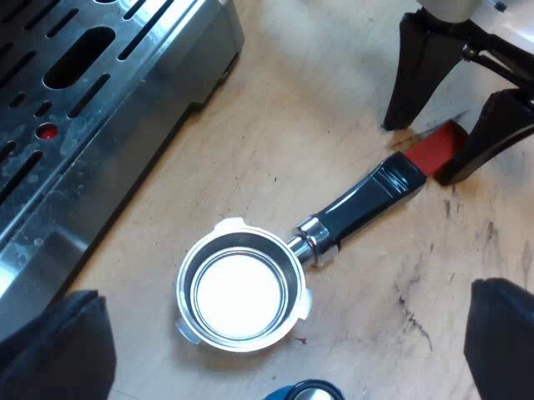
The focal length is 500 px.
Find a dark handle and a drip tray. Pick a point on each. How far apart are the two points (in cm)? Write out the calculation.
Dark handle: pixel (395, 181), depth ≈ 28.9 cm
Drip tray: pixel (103, 77), depth ≈ 28.1 cm
Offset across the image ≈ 17.3 cm
Depth offset = 28.9 - 28.1 = 0.8 cm
Total distance = √(offset across the image² + depth offset²) = √(17.3² + 0.8²) = 17.3 cm
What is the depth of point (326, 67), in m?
0.378
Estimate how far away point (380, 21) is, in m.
0.412
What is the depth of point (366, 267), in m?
0.287
